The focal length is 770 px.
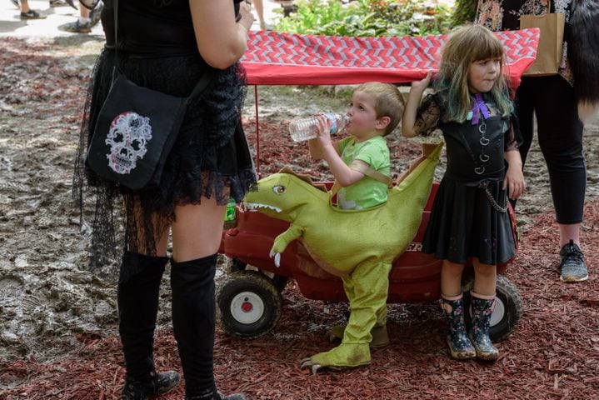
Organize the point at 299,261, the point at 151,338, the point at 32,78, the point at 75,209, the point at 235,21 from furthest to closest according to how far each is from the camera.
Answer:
the point at 32,78 > the point at 75,209 > the point at 299,261 > the point at 151,338 > the point at 235,21

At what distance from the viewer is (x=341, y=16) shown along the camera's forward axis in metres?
9.34

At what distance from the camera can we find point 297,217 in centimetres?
297

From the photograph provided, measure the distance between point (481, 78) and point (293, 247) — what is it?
98 cm

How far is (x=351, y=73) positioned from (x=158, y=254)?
39.0 inches

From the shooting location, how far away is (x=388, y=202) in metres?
2.99

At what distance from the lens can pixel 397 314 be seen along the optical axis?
3.43m

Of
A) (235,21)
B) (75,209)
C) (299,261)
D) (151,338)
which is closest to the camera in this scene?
(235,21)

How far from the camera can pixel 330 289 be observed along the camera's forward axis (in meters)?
3.13

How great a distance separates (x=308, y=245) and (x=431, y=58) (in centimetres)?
93

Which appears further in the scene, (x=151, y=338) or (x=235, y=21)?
(x=151, y=338)

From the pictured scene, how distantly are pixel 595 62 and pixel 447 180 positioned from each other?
95 centimetres

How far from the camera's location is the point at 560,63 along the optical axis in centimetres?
336

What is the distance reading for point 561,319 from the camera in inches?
130

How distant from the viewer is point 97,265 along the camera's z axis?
8.14ft

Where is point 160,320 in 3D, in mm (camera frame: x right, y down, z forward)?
(-616, 533, 3395)

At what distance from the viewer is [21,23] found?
11812 millimetres

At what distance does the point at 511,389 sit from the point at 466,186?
0.77 m

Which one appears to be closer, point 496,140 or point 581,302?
point 496,140

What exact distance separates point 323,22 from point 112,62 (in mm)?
7149

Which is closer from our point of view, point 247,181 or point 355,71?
point 247,181

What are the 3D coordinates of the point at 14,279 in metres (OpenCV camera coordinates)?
(-1.40, 0.39, 3.78)

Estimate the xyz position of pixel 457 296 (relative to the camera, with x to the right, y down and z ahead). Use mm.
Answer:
(628, 382, 3041)
